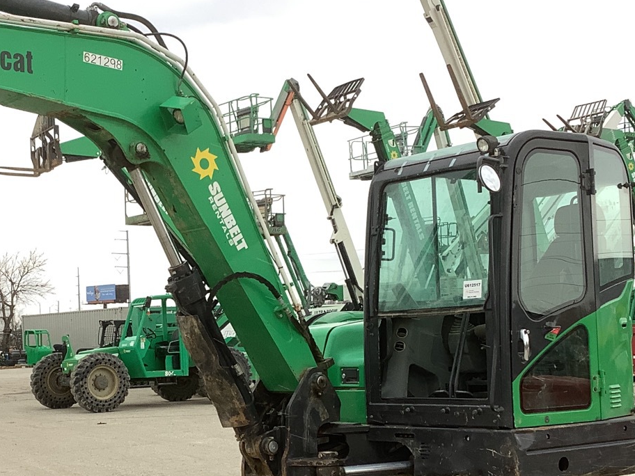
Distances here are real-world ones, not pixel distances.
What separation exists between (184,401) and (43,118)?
1857cm

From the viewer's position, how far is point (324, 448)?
20.3 ft

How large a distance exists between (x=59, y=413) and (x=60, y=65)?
53.5 ft

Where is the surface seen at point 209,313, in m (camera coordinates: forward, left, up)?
(5.97, 0.63, -0.44)

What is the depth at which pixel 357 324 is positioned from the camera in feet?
21.4

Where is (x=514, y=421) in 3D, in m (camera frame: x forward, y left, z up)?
(5.67, -1.04, -0.99)

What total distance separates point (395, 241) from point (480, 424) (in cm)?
123

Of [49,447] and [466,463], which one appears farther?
[49,447]

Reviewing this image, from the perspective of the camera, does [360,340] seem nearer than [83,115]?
No

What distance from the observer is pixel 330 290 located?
23.4 meters

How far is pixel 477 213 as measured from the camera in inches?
237

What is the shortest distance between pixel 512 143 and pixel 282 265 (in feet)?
4.78

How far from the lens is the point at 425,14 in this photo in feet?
98.7

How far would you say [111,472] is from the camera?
11.7 m

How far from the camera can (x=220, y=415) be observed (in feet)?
19.9

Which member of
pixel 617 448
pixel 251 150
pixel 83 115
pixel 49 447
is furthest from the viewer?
pixel 251 150

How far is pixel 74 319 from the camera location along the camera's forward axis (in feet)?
227

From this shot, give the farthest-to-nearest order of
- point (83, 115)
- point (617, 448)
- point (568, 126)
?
point (568, 126) > point (617, 448) > point (83, 115)

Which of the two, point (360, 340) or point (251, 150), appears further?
point (251, 150)

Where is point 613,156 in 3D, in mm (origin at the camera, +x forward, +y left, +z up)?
(6653, -1778, 486)

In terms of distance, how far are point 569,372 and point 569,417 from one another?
0.26 meters

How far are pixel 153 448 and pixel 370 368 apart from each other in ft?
27.7

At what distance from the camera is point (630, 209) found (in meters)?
6.78
